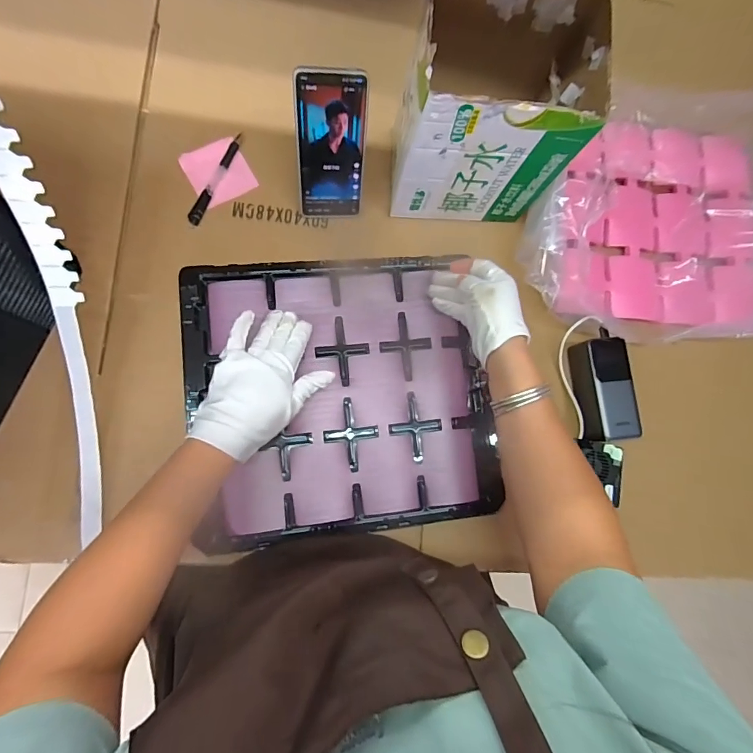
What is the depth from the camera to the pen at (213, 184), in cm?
54.6
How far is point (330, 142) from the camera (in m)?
0.488
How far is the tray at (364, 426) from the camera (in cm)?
53.2
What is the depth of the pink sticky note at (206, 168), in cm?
54.9
